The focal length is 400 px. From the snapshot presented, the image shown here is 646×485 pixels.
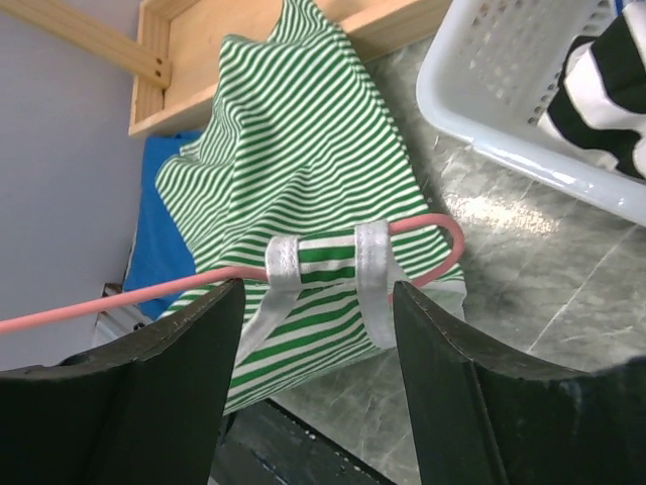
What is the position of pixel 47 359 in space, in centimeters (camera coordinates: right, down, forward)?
(-48.6, 20.4, 67.4)

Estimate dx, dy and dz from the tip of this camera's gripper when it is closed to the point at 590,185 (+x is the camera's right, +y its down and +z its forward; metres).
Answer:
(0.139, -0.047, 0.052)

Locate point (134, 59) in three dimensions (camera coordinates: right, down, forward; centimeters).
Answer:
(-30.5, -28.2, 61.0)

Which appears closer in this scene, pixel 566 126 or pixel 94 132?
pixel 566 126

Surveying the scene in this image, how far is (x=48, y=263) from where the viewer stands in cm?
63.8

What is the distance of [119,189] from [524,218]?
2.139ft

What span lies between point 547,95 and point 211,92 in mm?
384

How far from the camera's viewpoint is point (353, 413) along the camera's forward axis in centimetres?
38.7

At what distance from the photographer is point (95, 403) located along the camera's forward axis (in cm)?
5.6

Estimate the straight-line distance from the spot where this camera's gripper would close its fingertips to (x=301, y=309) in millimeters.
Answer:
22

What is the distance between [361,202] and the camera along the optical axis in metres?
0.39

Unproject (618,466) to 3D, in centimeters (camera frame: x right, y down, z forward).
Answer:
(2.6, 2.1, 3.6)

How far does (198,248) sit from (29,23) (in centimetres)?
36.5

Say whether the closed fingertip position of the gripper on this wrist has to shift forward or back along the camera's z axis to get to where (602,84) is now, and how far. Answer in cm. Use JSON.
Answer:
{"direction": "forward", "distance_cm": 6.7}

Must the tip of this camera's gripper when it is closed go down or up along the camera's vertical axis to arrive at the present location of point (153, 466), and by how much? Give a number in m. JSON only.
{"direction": "down", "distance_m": 0.026}

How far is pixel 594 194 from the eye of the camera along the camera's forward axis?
7.91 inches

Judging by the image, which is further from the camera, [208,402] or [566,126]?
[566,126]

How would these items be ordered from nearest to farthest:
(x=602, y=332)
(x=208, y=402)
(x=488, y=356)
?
(x=488, y=356)
(x=208, y=402)
(x=602, y=332)

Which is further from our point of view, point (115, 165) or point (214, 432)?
point (115, 165)

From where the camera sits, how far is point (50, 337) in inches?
26.38

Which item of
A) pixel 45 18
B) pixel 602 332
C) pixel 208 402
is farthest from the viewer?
pixel 45 18

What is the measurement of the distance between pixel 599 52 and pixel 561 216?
0.12 metres

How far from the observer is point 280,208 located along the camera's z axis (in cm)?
40.1

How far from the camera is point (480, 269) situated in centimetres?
33.2

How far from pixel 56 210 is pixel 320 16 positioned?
523 mm

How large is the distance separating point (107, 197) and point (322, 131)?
45.8 centimetres

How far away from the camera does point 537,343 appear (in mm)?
300
